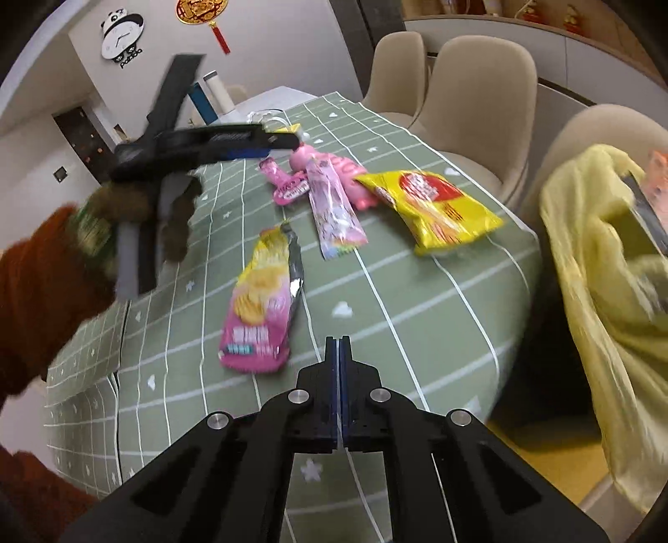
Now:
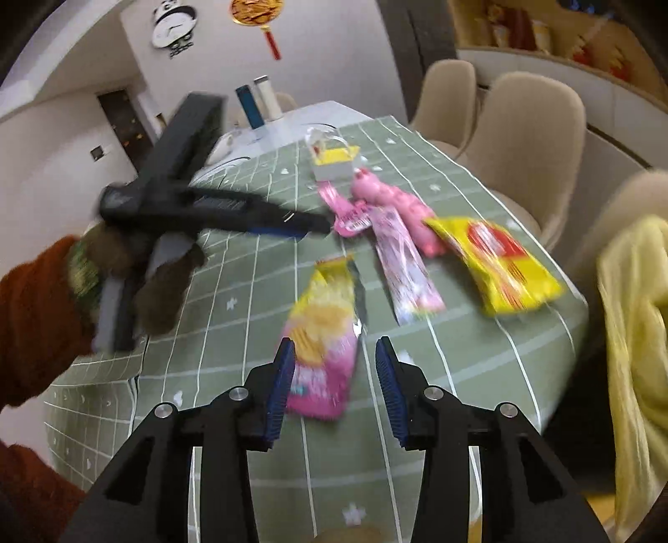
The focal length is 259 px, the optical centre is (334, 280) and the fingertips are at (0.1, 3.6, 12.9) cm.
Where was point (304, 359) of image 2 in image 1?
[248, 320]
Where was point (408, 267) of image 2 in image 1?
[334, 207]
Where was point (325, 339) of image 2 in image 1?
[264, 299]
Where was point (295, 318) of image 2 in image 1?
[240, 285]
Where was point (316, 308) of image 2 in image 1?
[256, 273]
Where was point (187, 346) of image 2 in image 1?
[156, 332]
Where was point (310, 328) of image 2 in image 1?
[251, 291]
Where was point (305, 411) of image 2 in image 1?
[253, 368]
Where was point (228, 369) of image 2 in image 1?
[190, 345]
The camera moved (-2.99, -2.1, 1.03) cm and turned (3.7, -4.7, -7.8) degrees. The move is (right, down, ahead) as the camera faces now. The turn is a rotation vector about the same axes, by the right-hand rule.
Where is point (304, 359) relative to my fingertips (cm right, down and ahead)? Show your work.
Same point in image 1: (248, 320)
Lens distortion: too large to triangulate
Depth ≈ 15.9 cm
Right of the camera ≈ -1.9 cm
Down from the camera ≈ 5.0 cm
Offset = (right, down, depth) - fingertips = (-1.9, 5.0, 15.9) - (0.1, 3.6, 12.9) = (-2.0, 1.4, 3.0) cm
Would closing now pinch that exact spot? no
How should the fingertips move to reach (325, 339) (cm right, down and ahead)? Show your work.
Same point in image 1: (264, 299)
Lens distortion: small
With the camera's turn undone = (264, 299) rotated by (-3.7, 4.7, 7.8) degrees = (283, 307)
Parallax in x = 283 - 325 = -42 px
Pixels from centre = 283 - 334 = -51 px
Depth = (focal length · move right - pixels from centre · move ahead) / parallax = (259 · (-2.99) - (-51) · 1.03) / (-42) = (-774.41 - (-52.53)) / (-42) = -721.88 / (-42) = 17.2 cm
Right of the camera = (x - centre x) · depth / focal length = (325 - 334) · 17.2 / 259 = -0.6 cm
Down from the camera = (y - centre y) · depth / focal length = (339 - 280) · 17.2 / 259 = 3.9 cm
Offset = (right, down, depth) - fingertips = (-0.6, 3.9, 17.2) - (0.1, 3.6, 12.9) = (-0.7, 0.3, 4.3) cm
Would closing now pinch that exact spot? no
